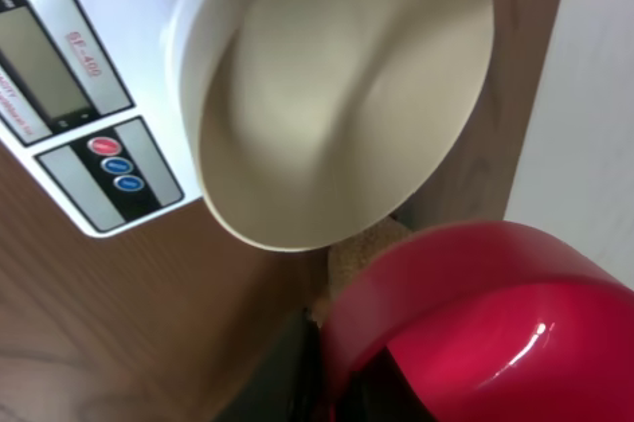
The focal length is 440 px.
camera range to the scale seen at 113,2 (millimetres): 191
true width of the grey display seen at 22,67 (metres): 0.021
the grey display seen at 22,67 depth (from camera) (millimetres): 190
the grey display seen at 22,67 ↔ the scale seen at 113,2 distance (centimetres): 5.0
